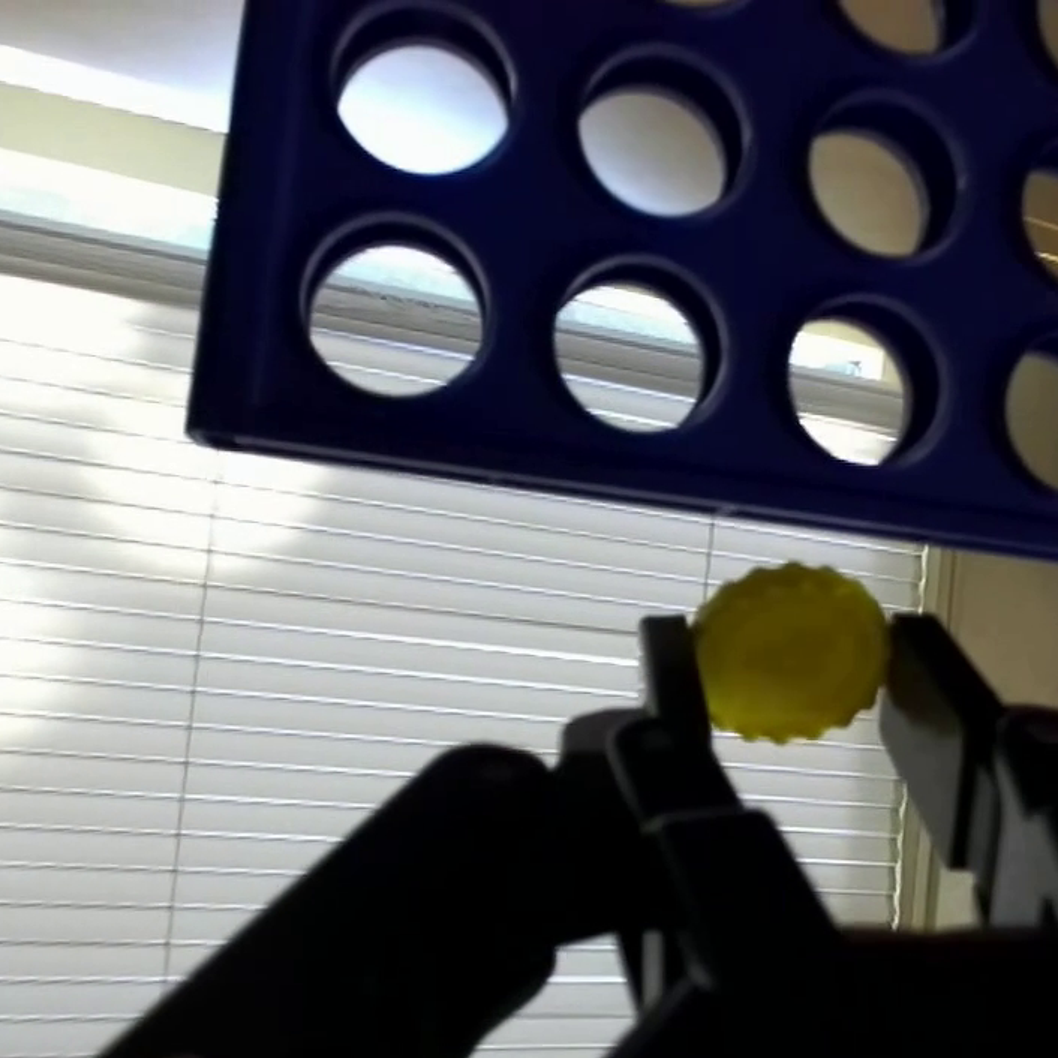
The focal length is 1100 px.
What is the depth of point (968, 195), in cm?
17.1
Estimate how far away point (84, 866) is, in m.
0.641
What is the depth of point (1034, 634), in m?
0.861
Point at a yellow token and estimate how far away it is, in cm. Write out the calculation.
Location: (793, 634)
Edge pixels: (779, 566), (807, 738)
Size in pixels = sqrt((807 - 779)**2 + (738 - 566)**2) = 174 px
Actual size ~ 2.5 cm
Depth = focal length * actual size / size in pixels = 1100 * 2.5 / 174 = 15.8 cm
